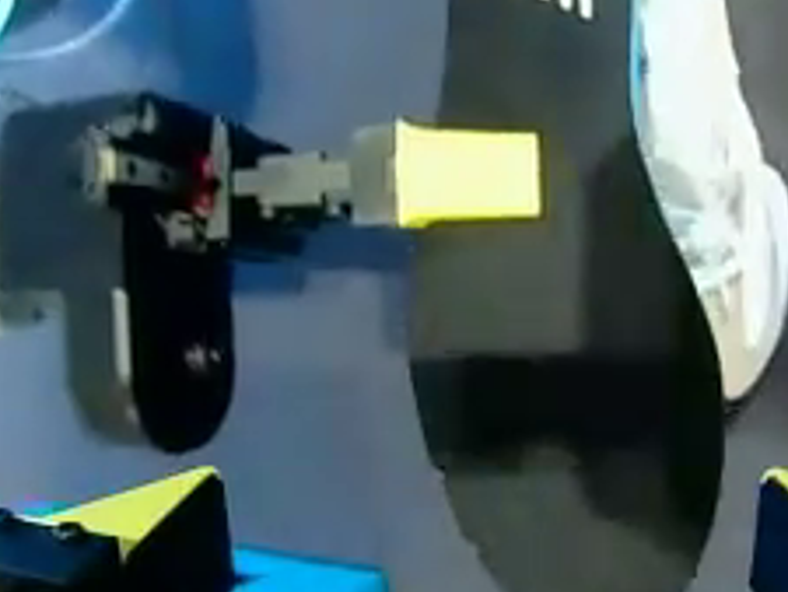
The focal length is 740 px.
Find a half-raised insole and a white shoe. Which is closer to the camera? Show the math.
Half-raised insole: at (558, 341), depth ≈ 20.4 cm
White shoe: at (723, 201), depth ≈ 29.8 cm
Depths: 20.4 < 29.8
Closer to the camera: half-raised insole
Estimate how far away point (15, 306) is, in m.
0.220
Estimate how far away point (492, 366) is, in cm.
20.8
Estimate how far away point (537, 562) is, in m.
0.203
